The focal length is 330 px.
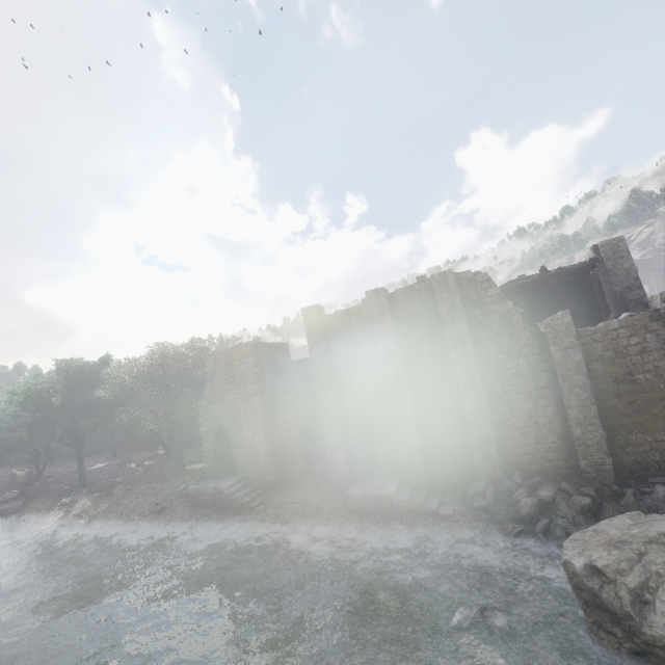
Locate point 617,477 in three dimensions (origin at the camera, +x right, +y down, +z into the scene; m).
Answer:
(14.35, 7.30, 16.73)

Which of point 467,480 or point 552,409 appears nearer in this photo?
point 552,409

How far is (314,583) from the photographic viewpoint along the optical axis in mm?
14844

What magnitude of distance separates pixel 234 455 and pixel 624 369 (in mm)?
25121

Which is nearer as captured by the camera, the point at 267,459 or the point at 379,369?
the point at 379,369

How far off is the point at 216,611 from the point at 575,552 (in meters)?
14.0

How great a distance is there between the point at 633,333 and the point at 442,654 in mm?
16714

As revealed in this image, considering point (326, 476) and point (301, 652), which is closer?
point (301, 652)

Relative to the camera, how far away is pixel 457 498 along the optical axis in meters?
18.8

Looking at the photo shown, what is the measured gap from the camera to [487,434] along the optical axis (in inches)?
741

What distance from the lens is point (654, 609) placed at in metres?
8.79

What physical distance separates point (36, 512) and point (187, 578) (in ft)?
67.4

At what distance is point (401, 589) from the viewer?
539 inches

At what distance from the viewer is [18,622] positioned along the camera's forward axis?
50.4ft

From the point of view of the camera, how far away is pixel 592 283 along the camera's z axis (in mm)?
24422

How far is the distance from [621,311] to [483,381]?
32.9ft

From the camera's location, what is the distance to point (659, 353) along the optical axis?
16297 millimetres

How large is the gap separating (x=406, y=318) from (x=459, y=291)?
139 inches

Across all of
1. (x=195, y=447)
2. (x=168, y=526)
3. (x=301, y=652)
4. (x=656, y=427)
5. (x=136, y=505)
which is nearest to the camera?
(x=301, y=652)

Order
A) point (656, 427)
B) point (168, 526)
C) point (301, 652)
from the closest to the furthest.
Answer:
point (301, 652) → point (656, 427) → point (168, 526)

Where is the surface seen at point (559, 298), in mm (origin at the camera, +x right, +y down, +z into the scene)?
(17806, -2649, 26078)

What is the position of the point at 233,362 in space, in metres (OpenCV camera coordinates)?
(-7.78, 2.32, 26.06)

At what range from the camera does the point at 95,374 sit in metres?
32.3
